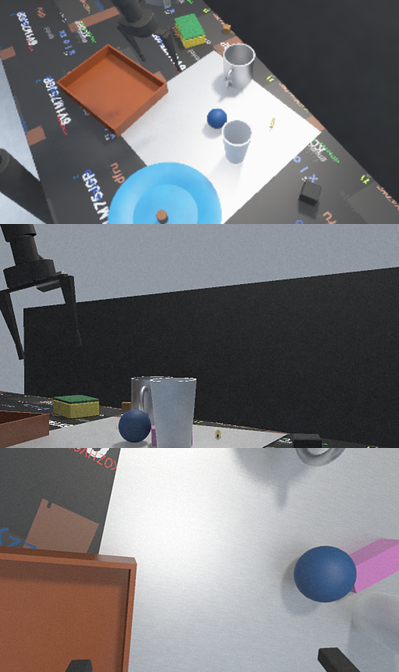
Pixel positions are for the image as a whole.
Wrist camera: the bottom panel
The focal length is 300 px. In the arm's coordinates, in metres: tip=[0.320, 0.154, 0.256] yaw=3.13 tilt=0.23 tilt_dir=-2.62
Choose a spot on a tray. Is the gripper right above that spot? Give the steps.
Tray: at (34, 628)
Spot straight below the gripper: (160, 585)
Gap right in the picture ≈ -0.120 m
Gap up in the picture ≈ -0.028 m
Picture right, in the arm's axes = (cos(yaw), sin(yaw)) = (cos(3.13), sin(3.13)) = (-1.000, 0.012)
Picture up, in the arm's axes = (-sin(yaw), cos(yaw)) = (-0.012, -1.000)
Move = gap right * picture right + gap up * picture up = -0.120 * (-1.000, 0.012) + (-0.028) * (-0.012, -1.000) = (0.120, 0.027) m
Target = tip + move = (0.320, 0.154) + (0.120, 0.027) = (0.440, 0.181) m
Length of the move = sqrt(0.120^2 + 0.027^2) = 0.123 m
Lined up (within 0.02 m)? 0.123 >= 0.02, so no
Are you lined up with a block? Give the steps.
Block: at (378, 562)
Spot straight below the gripper: (160, 585)
Gap right in the picture ≈ 0.224 m
Gap up in the picture ≈ 0.011 m
Picture right, in the arm's axes = (cos(yaw), sin(yaw)) = (cos(3.13), sin(3.13)) = (-1.000, 0.012)
Picture up, in the arm's axes = (-sin(yaw), cos(yaw)) = (-0.012, -1.000)
Move = gap right * picture right + gap up * picture up = 0.224 * (-1.000, 0.012) + 0.011 * (-0.012, -1.000) = (-0.224, -0.008) m
Target = tip + move = (0.320, 0.154) + (-0.224, -0.008) = (0.096, 0.146) m
Length of the move = sqrt((-0.224)^2 + (-0.008)^2) = 0.224 m
Lined up (within 0.02 m)? 0.224 >= 0.02, so no
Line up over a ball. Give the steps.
Ball: at (325, 574)
Spot straight below the gripper: (160, 585)
Gap right in the picture ≈ 0.145 m
Gap up in the picture ≈ 0.009 m
Picture right, in the arm's axes = (cos(yaw), sin(yaw)) = (cos(3.13), sin(3.13)) = (-1.000, 0.012)
Picture up, in the arm's axes = (-sin(yaw), cos(yaw)) = (-0.012, -1.000)
Move = gap right * picture right + gap up * picture up = 0.145 * (-1.000, 0.012) + 0.009 * (-0.012, -1.000) = (-0.145, -0.007) m
Target = tip + move = (0.320, 0.154) + (-0.145, -0.007) = (0.175, 0.147) m
Length of the move = sqrt((-0.145)^2 + (-0.007)^2) = 0.145 m
Lined up to begin with (within 0.02 m)? 0.145 >= 0.02, so no
